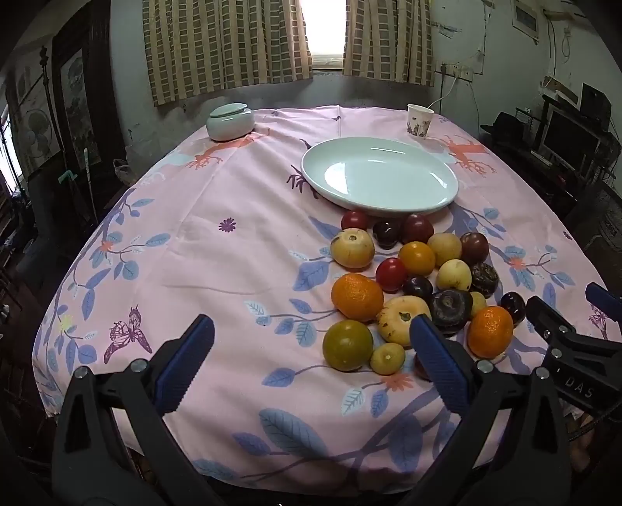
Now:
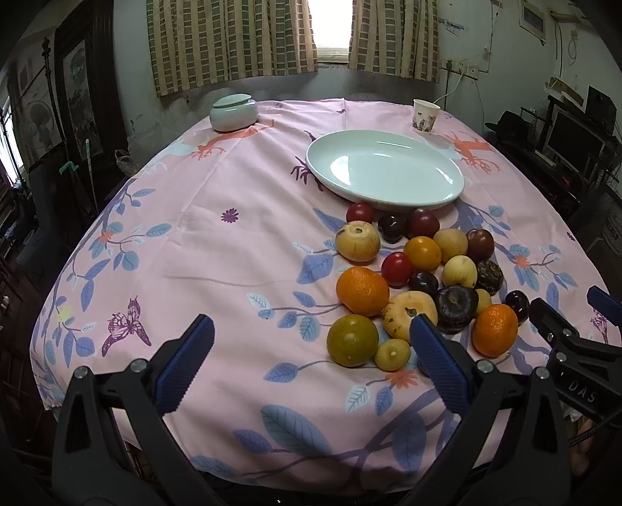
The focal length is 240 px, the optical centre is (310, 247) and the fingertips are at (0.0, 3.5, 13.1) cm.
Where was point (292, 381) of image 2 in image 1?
[289, 385]
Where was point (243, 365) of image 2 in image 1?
[241, 370]
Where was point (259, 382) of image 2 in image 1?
[257, 387]
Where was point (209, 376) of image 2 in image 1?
[208, 381]
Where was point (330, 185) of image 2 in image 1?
[325, 193]
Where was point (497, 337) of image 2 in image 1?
[491, 338]
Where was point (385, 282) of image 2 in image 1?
[379, 288]
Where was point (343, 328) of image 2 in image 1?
[339, 333]
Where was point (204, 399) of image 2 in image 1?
[204, 403]
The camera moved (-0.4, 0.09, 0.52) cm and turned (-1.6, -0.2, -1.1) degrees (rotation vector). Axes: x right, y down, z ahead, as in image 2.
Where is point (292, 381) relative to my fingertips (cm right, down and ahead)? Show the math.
Match in image 1: (289, 385)
Lens distortion: too large to triangulate
Depth ≈ 15.3 cm
Right of the camera ≈ -1.4 cm
Down from the camera ≈ 9.7 cm
From the fingertips = (right, down, depth) - fingertips = (-1.4, 9.7, 15.3) - (0.0, 3.5, 13.1) = (-1.4, 6.2, 2.2) cm
Between the fingers? no
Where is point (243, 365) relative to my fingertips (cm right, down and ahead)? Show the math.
Match in image 1: (241, 370)
Lens distortion: too large to triangulate
Depth ≈ 16.5 cm
Right of the camera ≈ -5.3 cm
Down from the camera ≈ 9.2 cm
From the fingertips = (right, down, depth) - fingertips = (-5.3, 9.2, 16.5) - (0.0, 3.5, 13.1) = (-5.3, 5.7, 3.4) cm
Between the fingers? no
